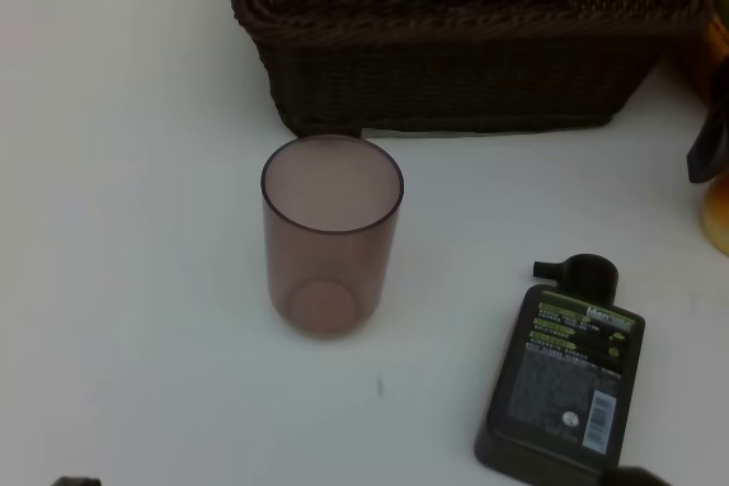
### how wide would u say the cup at x=332, y=189 is
(in cm) A rough figure will do.
6 cm

### Find the distance between the dark brown basket at x=481, y=66 and the camera. (in cm) A rough figure will do.
48 cm

### Please estimate the real-world length of the cup at x=332, y=189, taking its longest visible dimension. (in cm) A rough figure will do.
11 cm

### Depth to the cup at x=332, y=189, please. (in cm) A rough figure will do.
41 cm

### The dark brown basket at x=481, y=66 to the cup at x=332, y=189, how far (cm)? A rough figure will do.
14 cm

